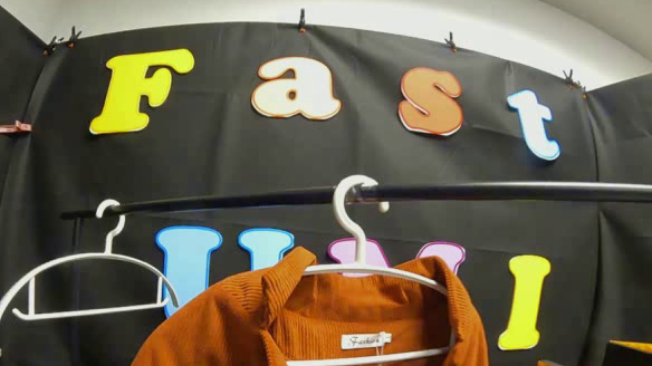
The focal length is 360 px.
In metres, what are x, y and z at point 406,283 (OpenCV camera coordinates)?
(0.090, 0.119, 0.364)

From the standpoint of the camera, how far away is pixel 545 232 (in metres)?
0.967

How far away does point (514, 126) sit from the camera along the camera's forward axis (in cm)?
105.0

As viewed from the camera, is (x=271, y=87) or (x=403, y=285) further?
(x=271, y=87)

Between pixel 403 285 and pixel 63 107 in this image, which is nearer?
pixel 403 285

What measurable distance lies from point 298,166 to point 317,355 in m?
0.644

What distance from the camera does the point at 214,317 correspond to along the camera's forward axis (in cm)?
25.4

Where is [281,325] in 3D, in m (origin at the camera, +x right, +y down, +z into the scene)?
(-0.037, 0.145, 0.296)

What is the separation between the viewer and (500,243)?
92.6cm

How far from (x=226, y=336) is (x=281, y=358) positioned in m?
0.058

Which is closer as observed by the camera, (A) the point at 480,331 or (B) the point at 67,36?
(A) the point at 480,331

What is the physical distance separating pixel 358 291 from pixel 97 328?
29.19 inches

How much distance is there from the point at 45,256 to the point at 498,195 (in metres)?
1.005

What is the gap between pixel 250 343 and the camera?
24.0 centimetres

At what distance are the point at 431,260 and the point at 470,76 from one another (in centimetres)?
96.3

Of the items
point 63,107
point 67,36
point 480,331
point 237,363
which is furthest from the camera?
point 67,36

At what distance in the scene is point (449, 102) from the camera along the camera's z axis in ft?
3.410

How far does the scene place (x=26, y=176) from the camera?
755mm

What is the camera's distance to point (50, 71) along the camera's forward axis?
87.7 centimetres

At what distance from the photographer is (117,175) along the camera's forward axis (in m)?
0.816

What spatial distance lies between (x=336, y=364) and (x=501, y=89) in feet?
3.780

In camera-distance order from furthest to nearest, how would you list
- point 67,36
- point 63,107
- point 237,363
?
point 67,36
point 63,107
point 237,363

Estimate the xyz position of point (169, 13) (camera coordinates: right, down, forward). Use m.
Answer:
(-0.510, -0.729, 1.074)
